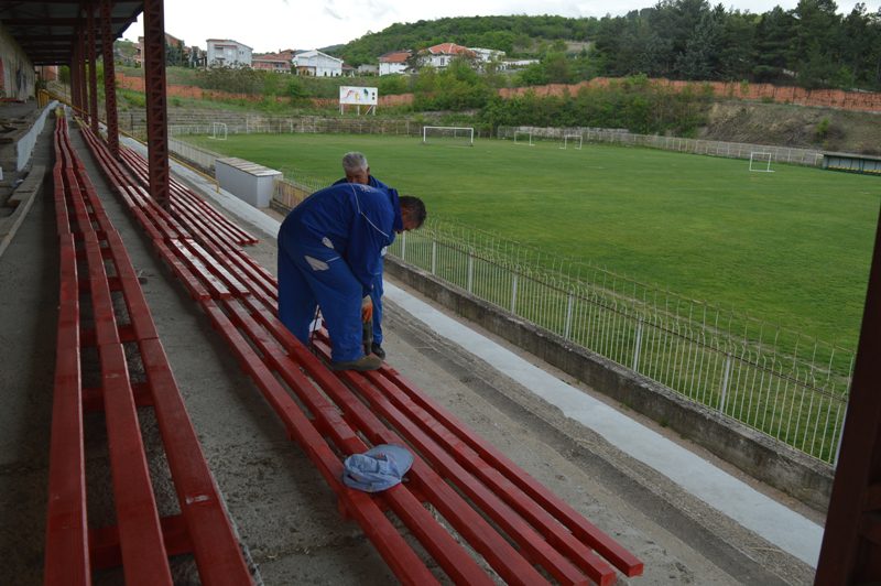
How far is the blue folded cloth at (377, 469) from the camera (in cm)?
371.5
